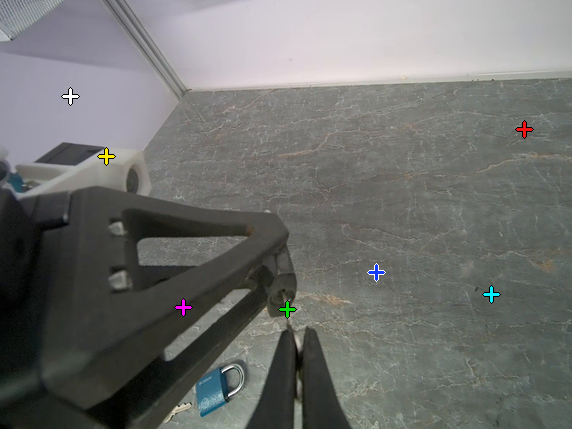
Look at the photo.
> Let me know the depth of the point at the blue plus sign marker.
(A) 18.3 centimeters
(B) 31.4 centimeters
B
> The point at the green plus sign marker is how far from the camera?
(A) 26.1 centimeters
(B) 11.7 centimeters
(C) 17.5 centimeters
B
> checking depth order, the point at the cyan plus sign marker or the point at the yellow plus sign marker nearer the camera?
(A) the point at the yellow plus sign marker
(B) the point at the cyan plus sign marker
A
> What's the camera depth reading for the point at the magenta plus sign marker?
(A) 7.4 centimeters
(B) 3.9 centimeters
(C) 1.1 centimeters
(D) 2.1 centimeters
A
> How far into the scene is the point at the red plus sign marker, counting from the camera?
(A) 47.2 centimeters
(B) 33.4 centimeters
B
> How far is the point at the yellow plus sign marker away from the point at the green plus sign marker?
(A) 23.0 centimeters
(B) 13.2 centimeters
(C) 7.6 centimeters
B
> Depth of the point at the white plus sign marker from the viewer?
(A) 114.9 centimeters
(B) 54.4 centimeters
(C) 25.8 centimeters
B
